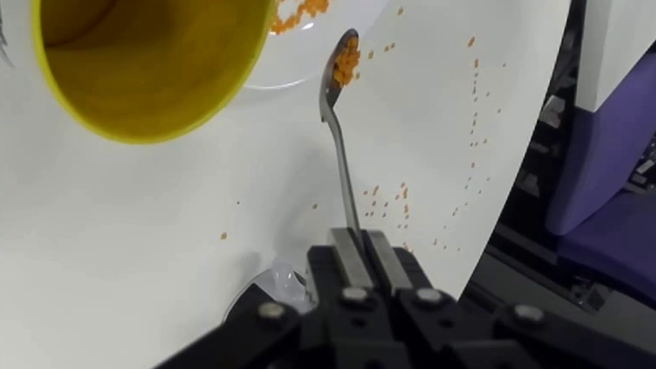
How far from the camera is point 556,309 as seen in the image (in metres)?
2.826

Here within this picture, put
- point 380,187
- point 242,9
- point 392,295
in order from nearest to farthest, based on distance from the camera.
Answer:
point 392,295, point 242,9, point 380,187

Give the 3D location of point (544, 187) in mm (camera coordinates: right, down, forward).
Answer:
(582, 10, 1713)

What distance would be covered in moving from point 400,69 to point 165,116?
0.950ft

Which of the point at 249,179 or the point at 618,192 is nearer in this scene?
the point at 249,179

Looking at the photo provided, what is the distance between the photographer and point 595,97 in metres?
0.744

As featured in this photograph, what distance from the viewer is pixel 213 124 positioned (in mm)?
327

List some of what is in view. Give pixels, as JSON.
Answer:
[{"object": "shiny metal spoon", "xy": [332, 94]}]

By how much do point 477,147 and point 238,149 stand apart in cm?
34.0

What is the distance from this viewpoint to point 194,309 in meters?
0.395

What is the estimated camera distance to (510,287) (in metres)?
2.921

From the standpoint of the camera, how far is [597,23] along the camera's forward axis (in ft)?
2.148

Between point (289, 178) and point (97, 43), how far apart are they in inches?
7.90

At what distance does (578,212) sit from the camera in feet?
5.554

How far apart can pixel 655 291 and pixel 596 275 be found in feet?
0.485

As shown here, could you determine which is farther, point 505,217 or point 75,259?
point 505,217

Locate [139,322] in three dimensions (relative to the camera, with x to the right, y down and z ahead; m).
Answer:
(-0.120, 0.087, 0.358)

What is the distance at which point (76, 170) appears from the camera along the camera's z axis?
0.272 metres
